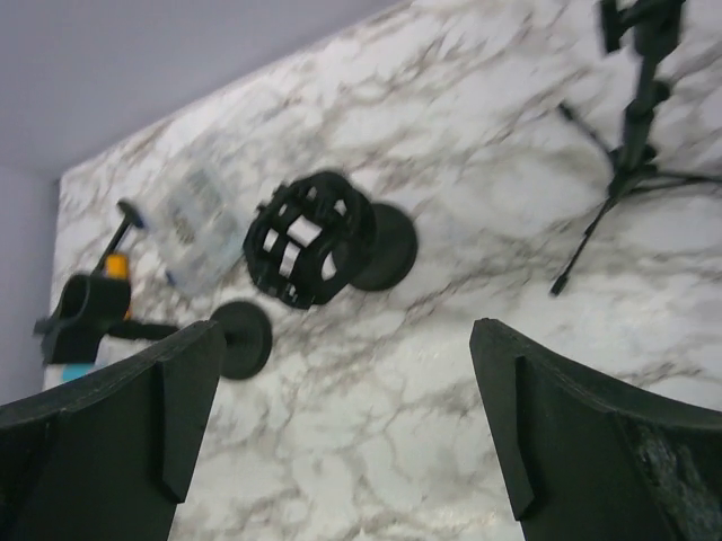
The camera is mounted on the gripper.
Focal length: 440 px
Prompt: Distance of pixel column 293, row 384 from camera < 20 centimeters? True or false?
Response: False

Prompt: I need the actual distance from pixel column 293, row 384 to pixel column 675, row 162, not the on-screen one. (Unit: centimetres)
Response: 46.6

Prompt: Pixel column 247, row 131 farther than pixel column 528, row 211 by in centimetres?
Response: 21.0

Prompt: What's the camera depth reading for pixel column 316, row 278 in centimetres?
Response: 33.2

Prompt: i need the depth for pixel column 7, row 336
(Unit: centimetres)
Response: 78.0

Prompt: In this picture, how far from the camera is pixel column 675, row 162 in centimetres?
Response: 40.5

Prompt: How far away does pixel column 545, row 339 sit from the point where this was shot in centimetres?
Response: 42.6

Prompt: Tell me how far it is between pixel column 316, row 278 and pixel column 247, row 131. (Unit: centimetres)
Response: 42.3

